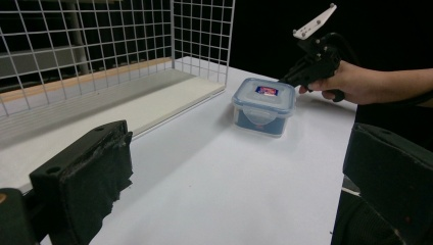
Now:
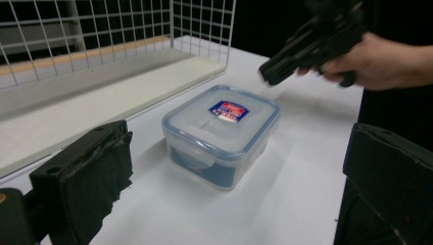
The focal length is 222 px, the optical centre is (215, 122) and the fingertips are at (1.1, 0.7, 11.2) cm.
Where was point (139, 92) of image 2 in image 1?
[143, 112]
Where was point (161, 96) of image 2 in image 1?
[164, 116]
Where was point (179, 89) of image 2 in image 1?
[180, 109]
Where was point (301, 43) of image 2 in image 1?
[297, 71]
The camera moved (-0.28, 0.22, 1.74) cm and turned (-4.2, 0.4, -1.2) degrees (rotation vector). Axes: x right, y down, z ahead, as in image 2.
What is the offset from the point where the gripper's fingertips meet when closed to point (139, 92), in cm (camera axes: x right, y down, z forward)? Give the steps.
Same point in image 1: (143, 112)
Lens distortion: small
Corrected for the turn = (143, 112) rotated by (4.2, -0.4, 1.2) degrees = (141, 94)
Disparity in x = 141 - 139 = 2 px, too small to triangulate
Depth ≈ 32.7 cm
Right of the camera = (x - centre x) * depth / focal length = (139 - 215) * 32.7 / 222 = -11.2 cm
Down from the camera = (y - centre y) * depth / focal length = (92 - 122) * 32.7 / 222 = -4.4 cm
Offset = (right, down, depth) - fingertips = (-11.2, -4.4, 32.7) - (1.1, 0.7, 11.2) = (-12.3, -5.1, 21.5) cm
Between the fingers? no
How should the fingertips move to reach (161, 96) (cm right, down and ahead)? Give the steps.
Same point in image 1: (164, 116)
Lens distortion: small
Corrected for the turn = (164, 116) rotated by (4.2, -0.4, 1.2) degrees = (162, 99)
Disparity in y = 99 - 96 = 3 px, too small to triangulate
Depth ≈ 33.0 cm
Right of the camera = (x - centre x) * depth / focal length = (161 - 215) * 33.0 / 222 = -8.0 cm
Down from the camera = (y - centre y) * depth / focal length = (96 - 122) * 33.0 / 222 = -3.9 cm
Offset = (right, down, depth) - fingertips = (-8.0, -3.9, 33.0) - (1.1, 0.7, 11.2) = (-9.1, -4.6, 21.8) cm
Between the fingers? no
